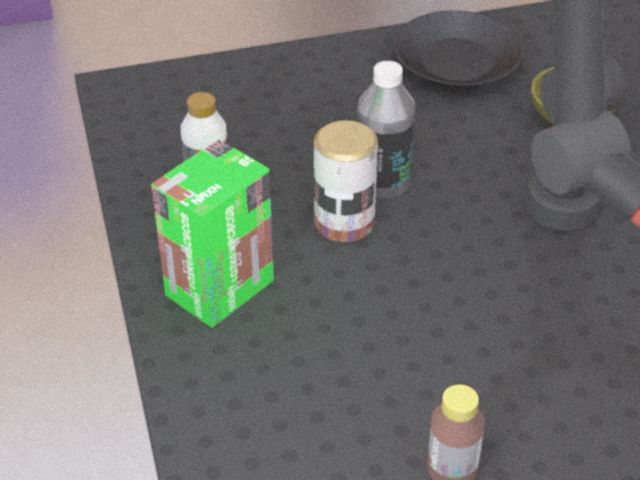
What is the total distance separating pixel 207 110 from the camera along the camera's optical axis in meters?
1.312

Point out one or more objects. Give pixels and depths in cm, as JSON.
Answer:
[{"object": "plate", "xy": [459, 47], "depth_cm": 159.0}, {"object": "bottle", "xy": [456, 436], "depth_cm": 105.2}]

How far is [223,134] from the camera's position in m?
1.338

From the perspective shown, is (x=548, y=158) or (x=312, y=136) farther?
(x=312, y=136)

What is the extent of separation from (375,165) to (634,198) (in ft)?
1.009

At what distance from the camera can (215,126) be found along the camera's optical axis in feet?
4.356

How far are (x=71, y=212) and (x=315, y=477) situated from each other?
1.396 m

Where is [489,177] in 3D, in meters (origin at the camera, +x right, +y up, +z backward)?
(0.195, 0.072, -1.409)

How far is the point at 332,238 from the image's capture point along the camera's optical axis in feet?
4.349

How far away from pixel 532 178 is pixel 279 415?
1.351ft

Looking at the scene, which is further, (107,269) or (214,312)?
(107,269)

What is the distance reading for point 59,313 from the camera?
219.5 cm

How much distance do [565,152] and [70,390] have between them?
48.68 inches

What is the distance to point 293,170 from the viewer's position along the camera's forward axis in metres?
1.418

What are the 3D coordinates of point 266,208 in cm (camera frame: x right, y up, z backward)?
(-5.3, 3.1, -121.2)

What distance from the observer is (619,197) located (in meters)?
1.069

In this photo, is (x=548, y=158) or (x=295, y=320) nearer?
(x=548, y=158)

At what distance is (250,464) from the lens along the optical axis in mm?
1118
